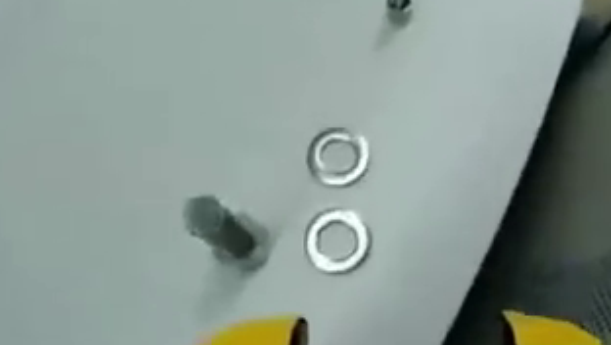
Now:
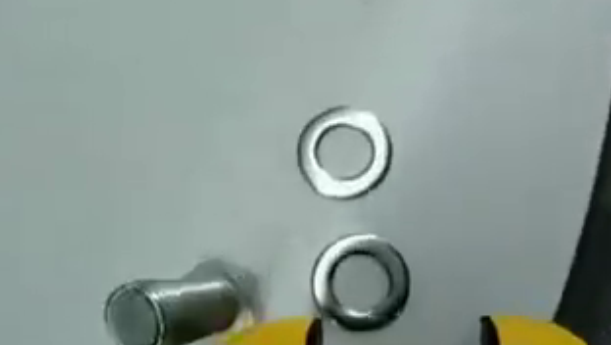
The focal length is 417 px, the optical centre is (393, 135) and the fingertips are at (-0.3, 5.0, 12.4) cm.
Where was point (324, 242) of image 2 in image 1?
[316, 211]
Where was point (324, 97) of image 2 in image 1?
[328, 116]
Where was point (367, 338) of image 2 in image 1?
[339, 281]
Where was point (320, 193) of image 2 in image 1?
[319, 180]
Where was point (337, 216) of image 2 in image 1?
[328, 196]
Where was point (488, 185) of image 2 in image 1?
[436, 190]
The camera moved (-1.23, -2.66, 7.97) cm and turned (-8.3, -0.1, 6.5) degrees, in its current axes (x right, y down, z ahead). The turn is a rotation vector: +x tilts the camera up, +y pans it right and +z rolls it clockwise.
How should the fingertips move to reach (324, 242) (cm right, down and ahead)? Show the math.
Same point in image 1: (316, 211)
Lens distortion: small
With the camera's turn undone = (316, 211) rotated by (8.3, 0.1, -6.5) degrees = (324, 158)
Disparity in y = 158 - 242 = -84 px
Pixels from centre = 158 - 135 = 23 px
Depth = (focal length * move down - pixels from centre * move ahead) / disparity = (417 * (-2.66) - 23 * 7.97) / (-84) = (-1109.22 - 183.31) / (-84) = -1292.53 / (-84) = 15.4 cm
Right of the camera ≈ -2.6 cm
Down from the camera ≈ 4.1 cm
Offset = (right, down, depth) - fingertips = (-2.6, 4.1, 15.4) - (-0.3, 5.0, 12.4) = (-2.3, -0.9, 3.0) cm
Is that point where the fingertips would close? no
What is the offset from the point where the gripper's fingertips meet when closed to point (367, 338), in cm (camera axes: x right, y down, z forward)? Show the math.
Same point in image 1: (339, 281)
Lens distortion: significant, but it mostly cancels in the depth
With the camera's turn undone = (339, 281) rotated by (8.3, 0.1, -6.5) degrees = (355, 221)
Disparity in y = 221 - 338 = -117 px
Pixels from centre = 221 - 135 = 86 px
Depth = (focal length * move down - pixels from centre * move ahead) / disparity = (417 * (-2.66) - 86 * 7.97) / (-117) = (-1109.22 - 685.42) / (-117) = -1794.64 / (-117) = 15.3 cm
Right of the camera ≈ -1.1 cm
Down from the camera ≈ 8.1 cm
Offset = (right, down, depth) - fingertips = (-1.1, 8.1, 15.3) - (-0.3, 5.0, 12.4) = (-0.8, 3.1, 2.9) cm
Is that point where the fingertips would close? no
